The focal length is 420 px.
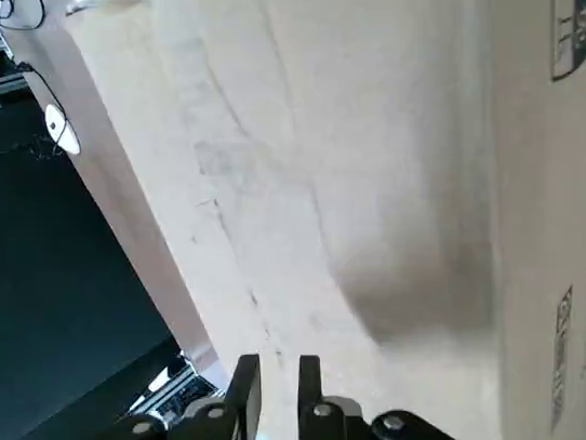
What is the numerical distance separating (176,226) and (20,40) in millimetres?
1087

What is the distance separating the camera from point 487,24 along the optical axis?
0.085 metres

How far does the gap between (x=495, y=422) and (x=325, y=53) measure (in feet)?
0.427

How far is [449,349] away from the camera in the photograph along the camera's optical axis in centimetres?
13.5

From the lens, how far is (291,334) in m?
0.202

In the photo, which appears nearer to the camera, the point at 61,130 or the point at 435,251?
the point at 435,251

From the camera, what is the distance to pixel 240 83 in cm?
14.5

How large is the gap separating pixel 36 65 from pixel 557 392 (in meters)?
1.223

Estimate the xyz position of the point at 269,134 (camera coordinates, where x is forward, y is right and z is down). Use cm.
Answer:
(14.6, -0.8, -3.0)

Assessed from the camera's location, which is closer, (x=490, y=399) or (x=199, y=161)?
(x=490, y=399)

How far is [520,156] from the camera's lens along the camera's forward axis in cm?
10.5

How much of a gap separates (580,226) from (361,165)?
9.3 cm

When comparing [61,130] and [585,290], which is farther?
[61,130]

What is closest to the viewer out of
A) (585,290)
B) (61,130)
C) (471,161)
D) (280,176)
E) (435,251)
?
(471,161)

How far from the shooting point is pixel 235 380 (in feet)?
0.428

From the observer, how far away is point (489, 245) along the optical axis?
0.107m

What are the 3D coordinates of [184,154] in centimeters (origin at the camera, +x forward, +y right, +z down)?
(19.5, -5.0, -3.0)

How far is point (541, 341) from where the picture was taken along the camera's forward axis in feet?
0.489

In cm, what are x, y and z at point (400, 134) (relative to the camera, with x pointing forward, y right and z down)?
(10.9, 2.8, -2.2)

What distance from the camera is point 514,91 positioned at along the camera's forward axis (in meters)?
0.096

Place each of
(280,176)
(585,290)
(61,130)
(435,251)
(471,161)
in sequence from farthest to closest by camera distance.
(61,130), (585,290), (280,176), (435,251), (471,161)

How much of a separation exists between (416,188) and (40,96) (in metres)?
1.283

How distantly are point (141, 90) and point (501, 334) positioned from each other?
18.0cm
